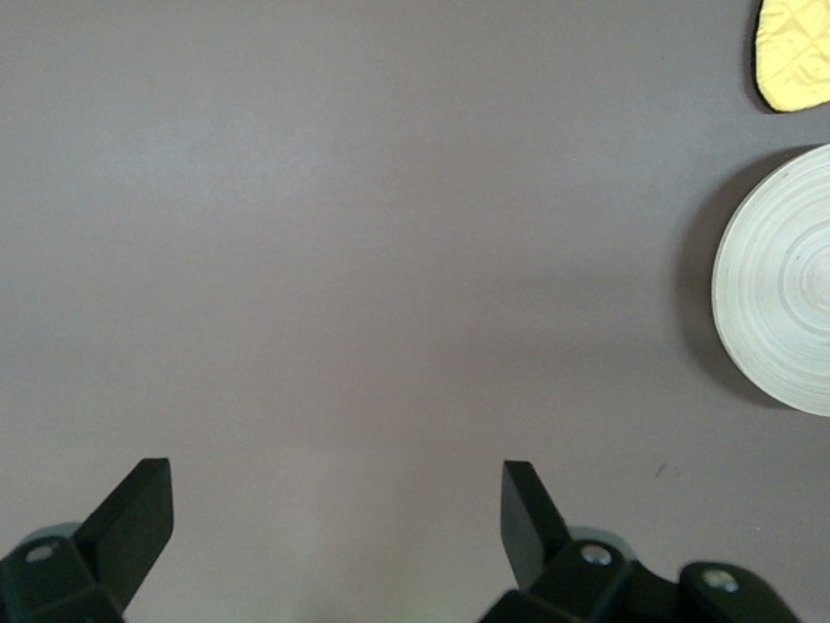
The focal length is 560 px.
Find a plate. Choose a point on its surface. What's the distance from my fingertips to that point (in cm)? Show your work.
Where the fingertips would meet: at (336, 494), depth ≈ 16.4 cm
Plate: at (769, 284), depth ≈ 60.8 cm
Ahead = object depth - fingertip depth = 60.8 - 16.4 = 44.4 cm
Right of the fingertips ≈ 44.6 cm
Down from the fingertips ≈ -6.0 cm
Distance = sqrt(ahead^2 + right^2 + down^2) = sqrt(44.4^2 + 44.6^2 + (-6.0)^2) = 63.2 cm
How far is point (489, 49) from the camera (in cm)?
60.6
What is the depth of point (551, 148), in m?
0.617
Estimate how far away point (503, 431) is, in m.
0.664
